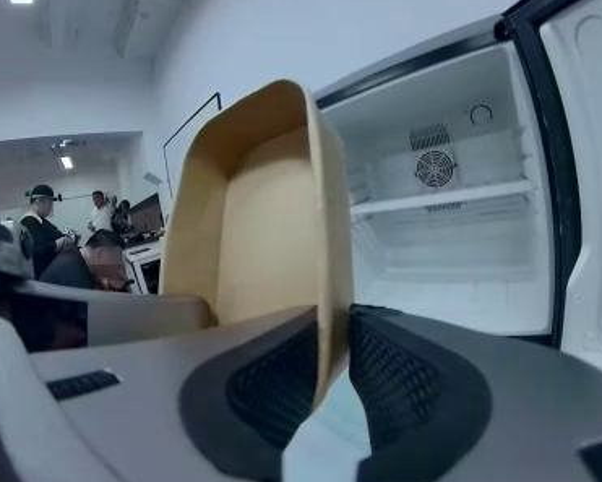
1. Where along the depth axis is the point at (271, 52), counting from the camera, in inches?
41.2 in
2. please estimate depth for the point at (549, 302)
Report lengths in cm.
23.8 cm
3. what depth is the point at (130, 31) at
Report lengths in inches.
74.2 in
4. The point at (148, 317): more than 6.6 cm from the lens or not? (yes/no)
yes
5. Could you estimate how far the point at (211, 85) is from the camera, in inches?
60.9 in
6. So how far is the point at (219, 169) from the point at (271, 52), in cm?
127.6 cm
